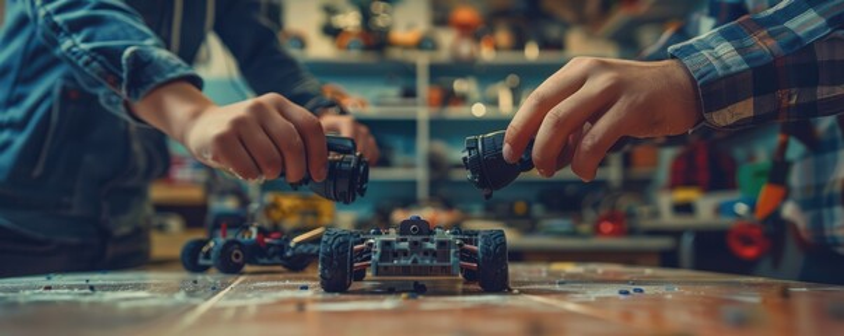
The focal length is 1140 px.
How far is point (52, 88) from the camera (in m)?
1.399
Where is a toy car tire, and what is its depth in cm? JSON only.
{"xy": [336, 261], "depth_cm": 105.1}
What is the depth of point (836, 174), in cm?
148.1
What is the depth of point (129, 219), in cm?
155.4
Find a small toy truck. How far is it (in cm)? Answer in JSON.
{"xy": [413, 255], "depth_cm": 104.9}
